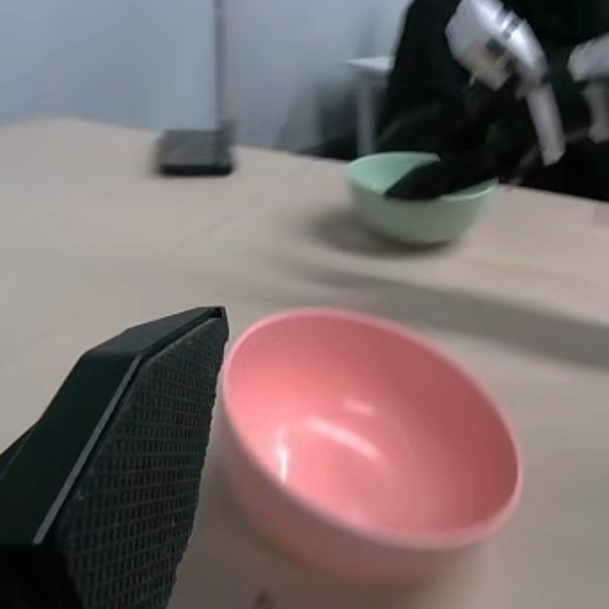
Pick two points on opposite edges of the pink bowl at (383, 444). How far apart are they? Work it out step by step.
Physical size ≈ 12.7 cm
Edges: (221, 440), (515, 449)
Size in pixels = √((515 − 221)² + (449 − 440)²) = 294 px
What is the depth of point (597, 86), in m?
0.43
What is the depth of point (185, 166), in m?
0.74
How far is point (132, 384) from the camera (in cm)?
7.2
